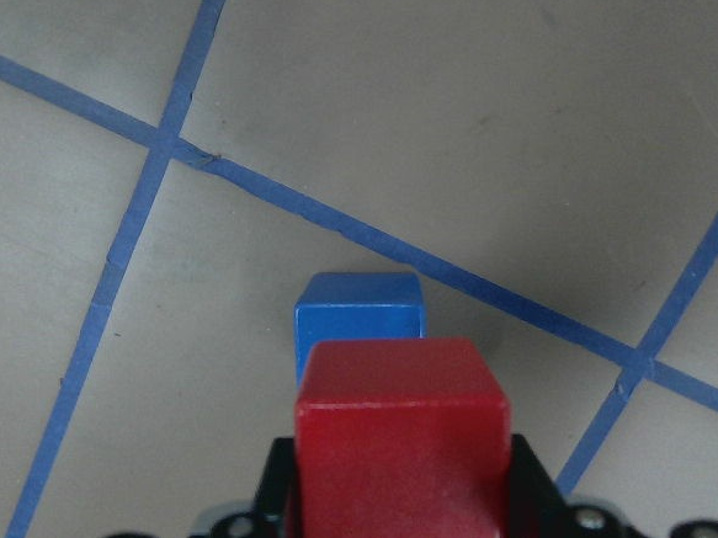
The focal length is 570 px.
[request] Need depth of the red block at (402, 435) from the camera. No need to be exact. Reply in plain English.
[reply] It's roughly 132 mm from the lens.
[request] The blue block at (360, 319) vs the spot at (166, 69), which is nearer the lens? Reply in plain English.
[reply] The blue block at (360, 319) is closer to the camera.
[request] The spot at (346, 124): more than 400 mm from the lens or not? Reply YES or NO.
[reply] NO.
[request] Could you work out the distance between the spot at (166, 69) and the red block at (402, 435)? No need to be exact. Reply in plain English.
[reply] Somewhere around 192 mm.
